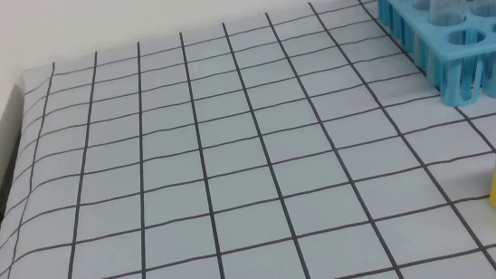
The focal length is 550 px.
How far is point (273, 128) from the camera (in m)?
0.440
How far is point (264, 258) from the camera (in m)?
0.330
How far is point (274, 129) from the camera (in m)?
0.438
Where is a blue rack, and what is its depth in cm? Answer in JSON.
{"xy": [462, 57], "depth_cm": 38.5}
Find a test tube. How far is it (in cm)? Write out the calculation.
Pixel: (442, 1)
Endpoints: (430, 5), (465, 5)
Apparent size = 465 - 430 = 35 px
Actual size ~ 2.5 cm
Depth = focal length * actual size / apparent size = 550 * 2.5 / 35 = 39.3 cm
